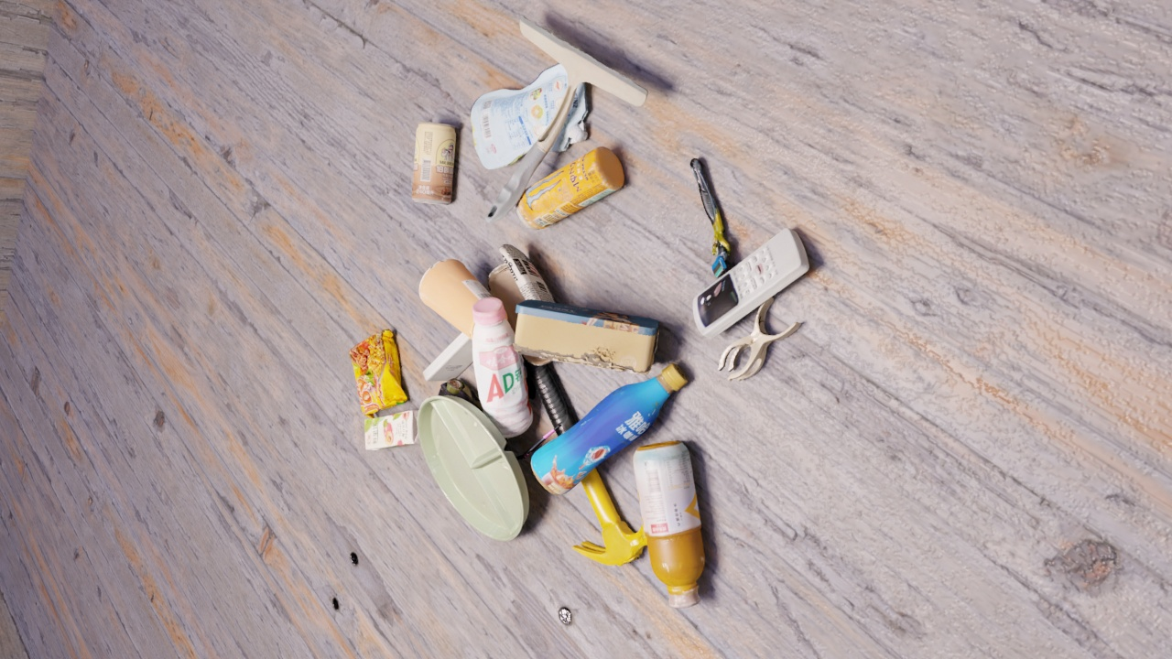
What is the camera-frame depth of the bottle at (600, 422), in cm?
102.4
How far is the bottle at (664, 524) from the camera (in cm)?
98.8
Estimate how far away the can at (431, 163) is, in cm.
124.4
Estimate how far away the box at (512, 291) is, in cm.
111.7
